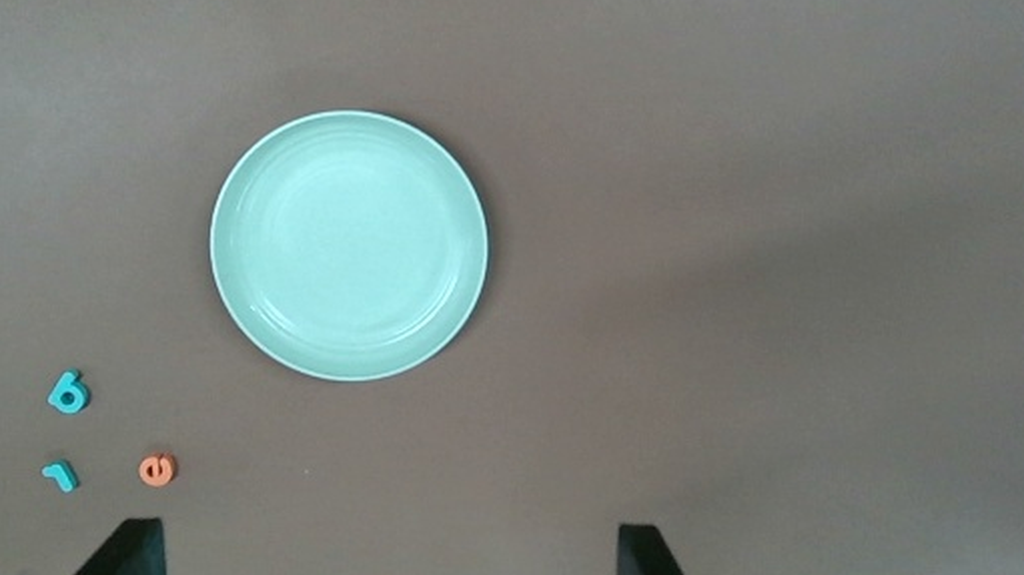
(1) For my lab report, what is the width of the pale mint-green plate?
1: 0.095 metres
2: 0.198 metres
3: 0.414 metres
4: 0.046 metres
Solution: 2
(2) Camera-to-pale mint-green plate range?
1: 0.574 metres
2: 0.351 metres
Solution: 1
